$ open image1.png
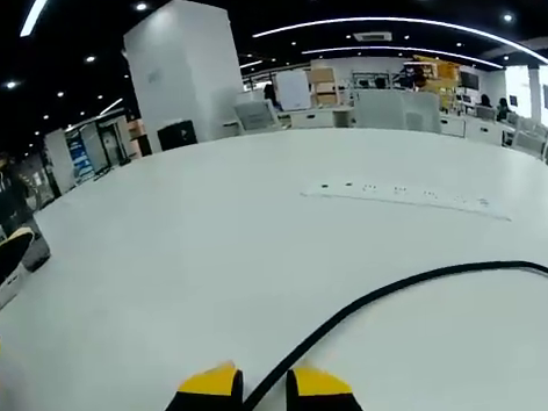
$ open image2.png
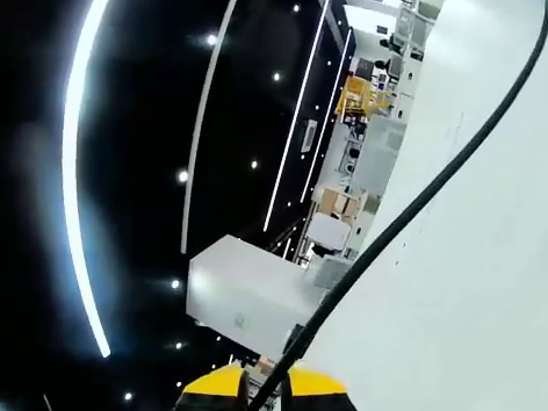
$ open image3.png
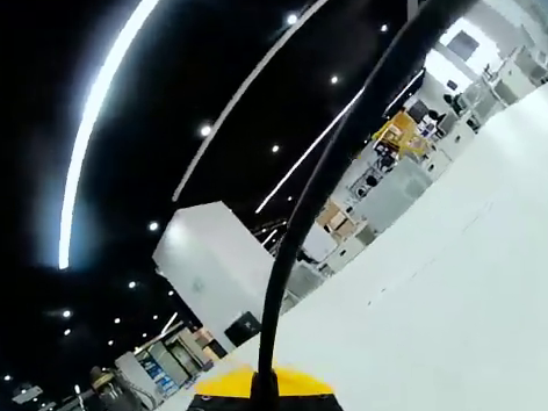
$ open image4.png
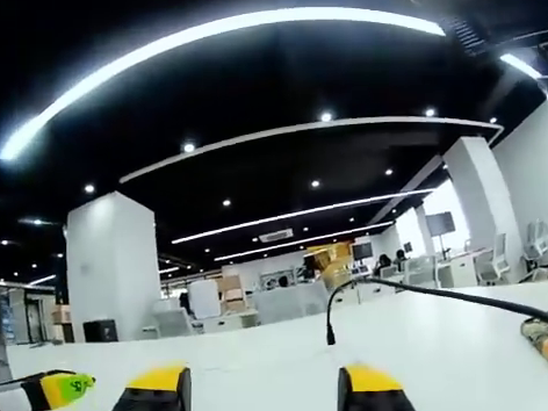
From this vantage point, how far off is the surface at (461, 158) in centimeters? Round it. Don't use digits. three hundred twenty centimetres
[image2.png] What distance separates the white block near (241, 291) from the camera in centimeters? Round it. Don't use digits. two hundred eighty-seven centimetres
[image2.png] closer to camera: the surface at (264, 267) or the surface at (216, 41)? the surface at (216, 41)
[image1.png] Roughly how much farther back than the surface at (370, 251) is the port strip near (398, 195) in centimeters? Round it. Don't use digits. nine centimetres
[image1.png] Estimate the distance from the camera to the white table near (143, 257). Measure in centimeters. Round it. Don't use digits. twenty-six centimetres
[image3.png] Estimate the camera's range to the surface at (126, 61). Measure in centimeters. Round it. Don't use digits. one hundred fifty-seven centimetres
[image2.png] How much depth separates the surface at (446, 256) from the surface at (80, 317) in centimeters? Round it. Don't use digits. one hundred seventy centimetres
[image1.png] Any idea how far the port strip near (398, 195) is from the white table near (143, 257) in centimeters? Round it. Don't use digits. thirty-three centimetres
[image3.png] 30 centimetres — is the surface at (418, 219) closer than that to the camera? no
